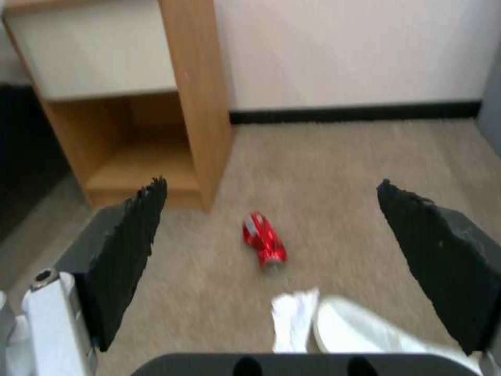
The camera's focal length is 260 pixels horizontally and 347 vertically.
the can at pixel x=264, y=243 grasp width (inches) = 2.4
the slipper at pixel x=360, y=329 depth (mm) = 436
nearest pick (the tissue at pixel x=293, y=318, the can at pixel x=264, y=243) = tissue
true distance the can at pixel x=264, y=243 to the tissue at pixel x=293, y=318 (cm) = 13.9
